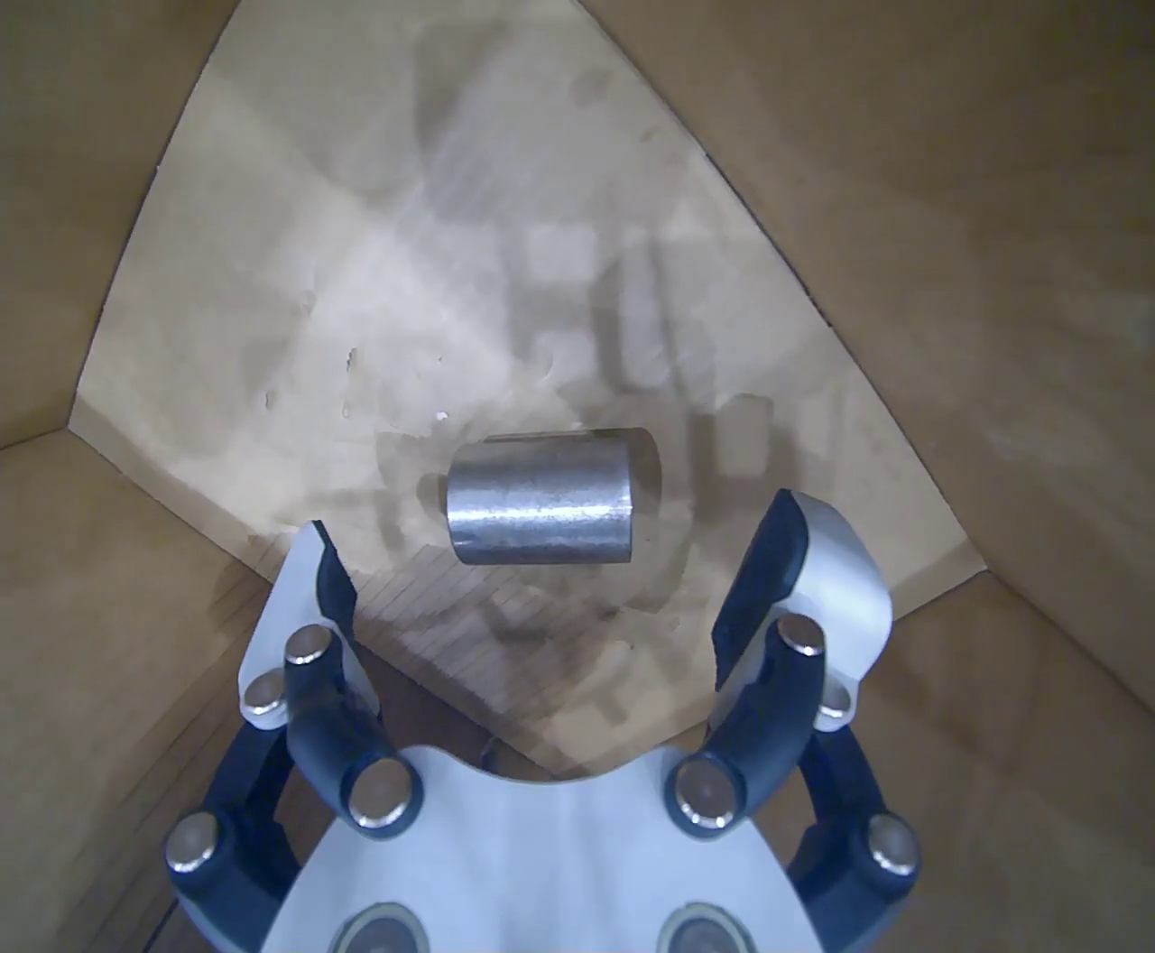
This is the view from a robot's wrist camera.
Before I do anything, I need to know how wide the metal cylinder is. I'd say 2.1 in.
